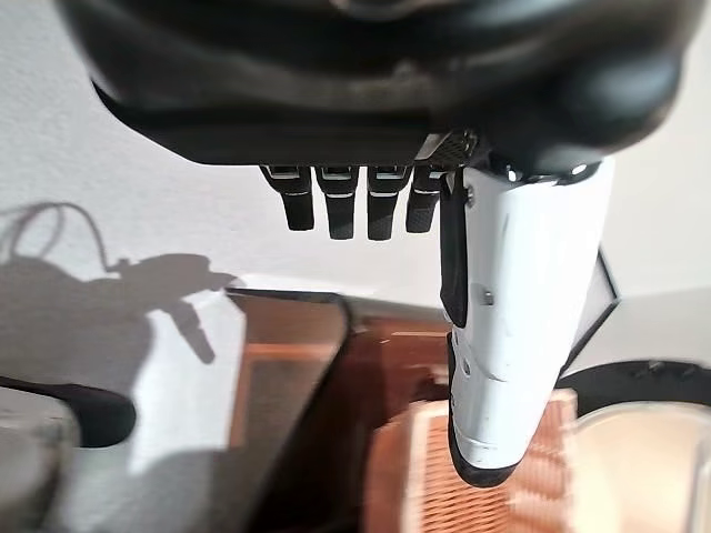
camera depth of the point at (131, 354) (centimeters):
56
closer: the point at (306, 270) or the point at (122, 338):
point at (122, 338)
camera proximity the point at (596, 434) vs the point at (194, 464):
point at (596, 434)
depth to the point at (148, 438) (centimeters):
57
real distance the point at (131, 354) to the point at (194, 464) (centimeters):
21
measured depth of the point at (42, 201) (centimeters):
51
